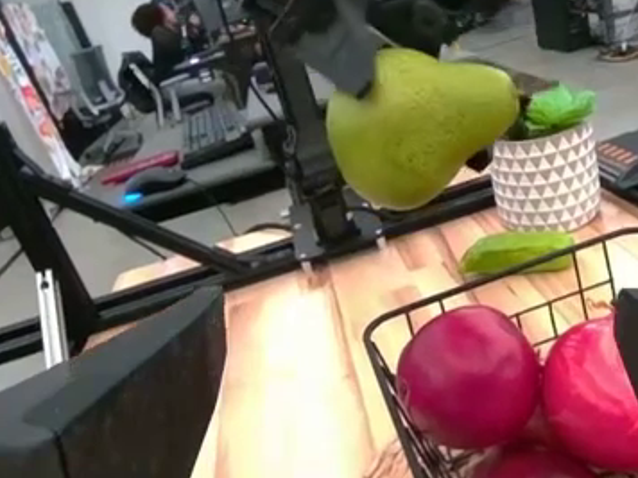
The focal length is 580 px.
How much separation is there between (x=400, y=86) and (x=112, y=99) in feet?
18.367

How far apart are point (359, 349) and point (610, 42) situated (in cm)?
447.8

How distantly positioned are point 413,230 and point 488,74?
550mm

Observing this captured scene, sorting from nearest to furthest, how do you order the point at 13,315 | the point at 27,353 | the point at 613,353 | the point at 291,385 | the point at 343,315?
the point at 613,353 < the point at 291,385 < the point at 343,315 < the point at 27,353 < the point at 13,315

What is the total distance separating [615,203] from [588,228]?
0.070 m

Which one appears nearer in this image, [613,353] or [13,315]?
[613,353]

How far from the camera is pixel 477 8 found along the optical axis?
327 mm

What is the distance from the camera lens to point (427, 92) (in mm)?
255

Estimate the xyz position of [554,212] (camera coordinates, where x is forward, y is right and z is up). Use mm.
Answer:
(667, 279, 31)

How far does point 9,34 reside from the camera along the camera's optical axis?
191.97 inches

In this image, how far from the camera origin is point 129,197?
109.4cm

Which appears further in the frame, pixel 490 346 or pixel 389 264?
pixel 389 264

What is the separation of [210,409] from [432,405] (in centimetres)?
24.3

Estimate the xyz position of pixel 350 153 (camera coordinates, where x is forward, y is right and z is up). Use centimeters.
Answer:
(27.5, 1.5, 4.1)

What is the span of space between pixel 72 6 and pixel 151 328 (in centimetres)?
583.2

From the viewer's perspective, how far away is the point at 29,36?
16.516 ft

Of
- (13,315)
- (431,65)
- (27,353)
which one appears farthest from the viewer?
(13,315)

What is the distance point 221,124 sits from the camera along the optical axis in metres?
1.324

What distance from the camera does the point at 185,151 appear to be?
4.029ft

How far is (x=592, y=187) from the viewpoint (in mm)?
668

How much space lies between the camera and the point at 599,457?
0.297 meters

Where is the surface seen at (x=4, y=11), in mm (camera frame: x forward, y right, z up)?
(4867, -2525, 1842)

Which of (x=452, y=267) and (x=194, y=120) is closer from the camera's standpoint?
(x=452, y=267)
